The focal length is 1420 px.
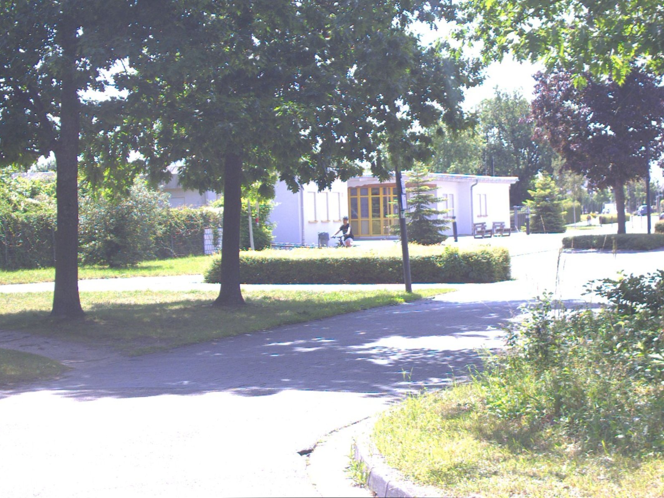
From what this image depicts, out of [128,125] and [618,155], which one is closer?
[128,125]

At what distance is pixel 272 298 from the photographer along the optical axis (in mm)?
28617

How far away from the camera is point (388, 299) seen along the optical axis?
89.3 ft

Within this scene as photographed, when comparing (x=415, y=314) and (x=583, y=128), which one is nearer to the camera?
(x=415, y=314)

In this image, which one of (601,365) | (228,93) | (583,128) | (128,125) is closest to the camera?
(601,365)

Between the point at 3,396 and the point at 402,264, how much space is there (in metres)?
19.8

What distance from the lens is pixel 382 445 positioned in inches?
376

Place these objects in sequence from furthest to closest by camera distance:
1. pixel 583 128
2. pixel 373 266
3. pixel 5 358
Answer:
pixel 583 128 > pixel 373 266 > pixel 5 358

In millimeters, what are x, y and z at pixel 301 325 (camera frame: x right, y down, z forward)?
(-478, 1196, 22441)

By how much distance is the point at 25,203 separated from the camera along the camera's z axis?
1669 inches

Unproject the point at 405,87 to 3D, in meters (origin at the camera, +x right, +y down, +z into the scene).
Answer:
(1.21, -2.64, 23.45)

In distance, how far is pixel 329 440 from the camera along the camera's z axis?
424 inches

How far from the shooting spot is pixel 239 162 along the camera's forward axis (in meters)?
25.8

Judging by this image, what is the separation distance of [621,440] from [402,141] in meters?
19.0

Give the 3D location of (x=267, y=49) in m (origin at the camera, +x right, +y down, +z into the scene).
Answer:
(-1.01, -3.14, 22.54)

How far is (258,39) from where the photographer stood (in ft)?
76.3

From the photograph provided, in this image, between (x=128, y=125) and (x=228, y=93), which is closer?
(x=228, y=93)

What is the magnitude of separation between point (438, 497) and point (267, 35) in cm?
1692

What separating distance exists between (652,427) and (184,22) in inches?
486

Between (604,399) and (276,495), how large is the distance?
8.61 ft

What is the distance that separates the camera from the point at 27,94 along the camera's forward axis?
78.8 feet

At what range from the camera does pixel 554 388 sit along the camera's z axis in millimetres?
10340

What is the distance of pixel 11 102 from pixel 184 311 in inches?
201
